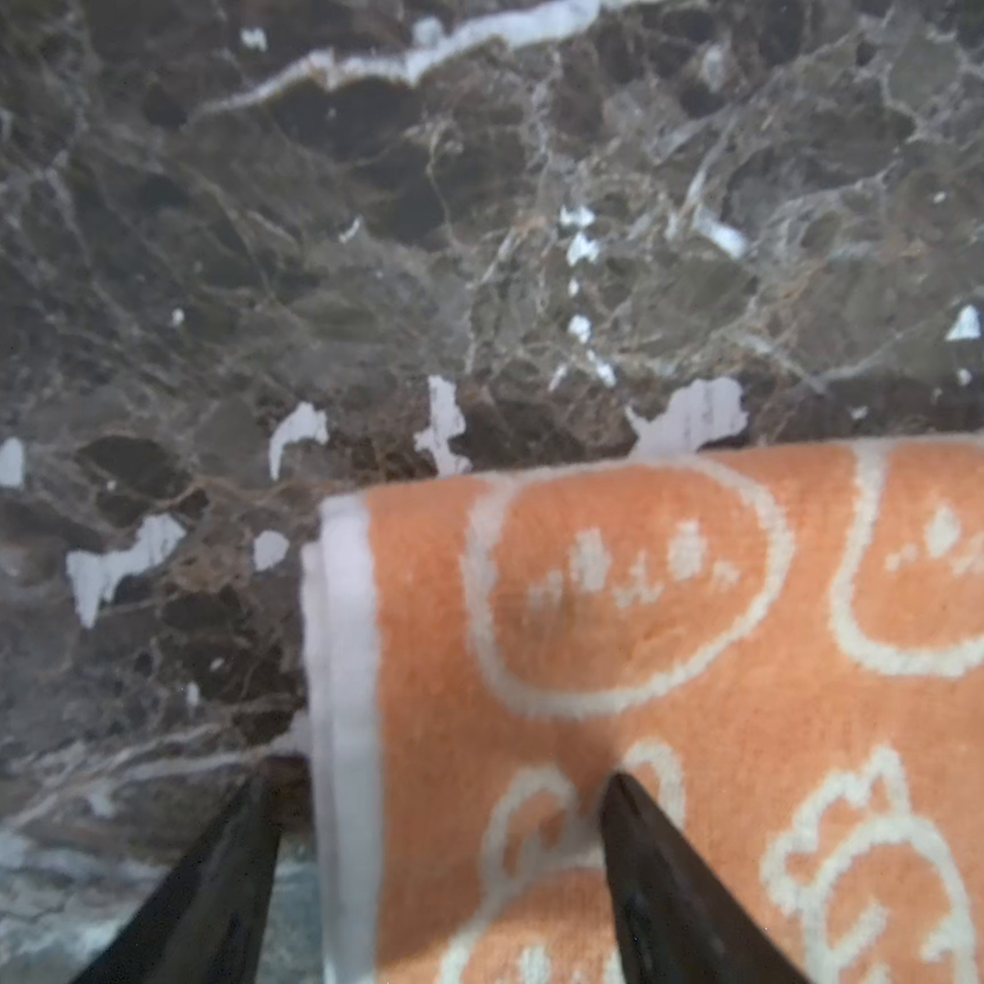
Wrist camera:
end-effector offset to the towel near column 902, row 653:
3.2 in to the right; 0.9 in up; 0.4 in forward
